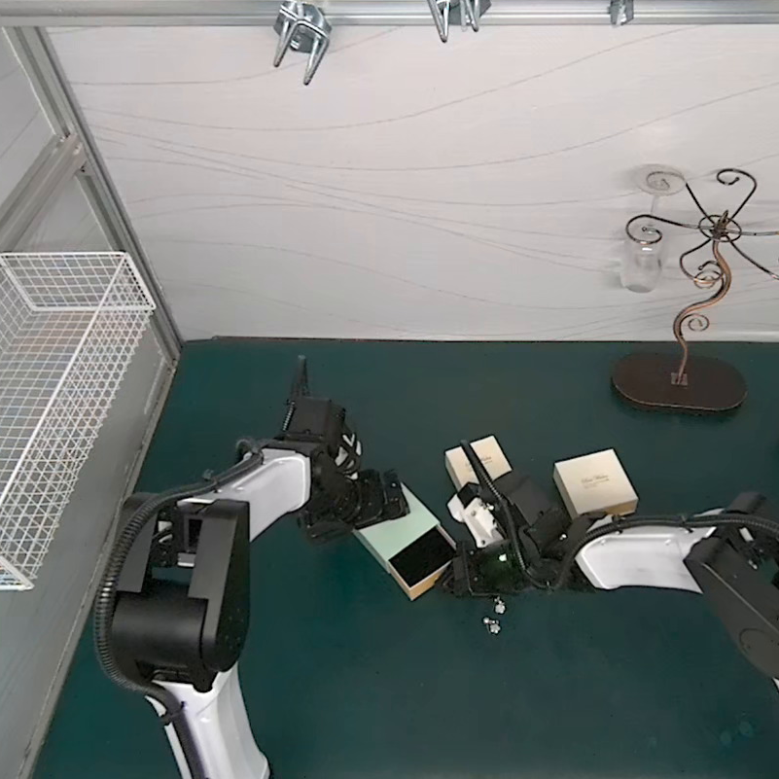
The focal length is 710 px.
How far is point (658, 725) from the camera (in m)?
0.844
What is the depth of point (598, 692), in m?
0.878
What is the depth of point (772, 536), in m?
0.576
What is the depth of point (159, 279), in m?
1.162
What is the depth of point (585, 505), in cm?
99.8
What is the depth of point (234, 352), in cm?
123.2
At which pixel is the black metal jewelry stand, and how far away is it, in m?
(711, 384), 1.173 m
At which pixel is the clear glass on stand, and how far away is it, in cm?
(642, 250), 105.4 cm
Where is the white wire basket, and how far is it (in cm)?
(33, 359), 77.2 cm
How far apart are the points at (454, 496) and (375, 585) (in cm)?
16.5
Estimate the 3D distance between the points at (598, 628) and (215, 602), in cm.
54.7
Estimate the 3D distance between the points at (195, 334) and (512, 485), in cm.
74.3
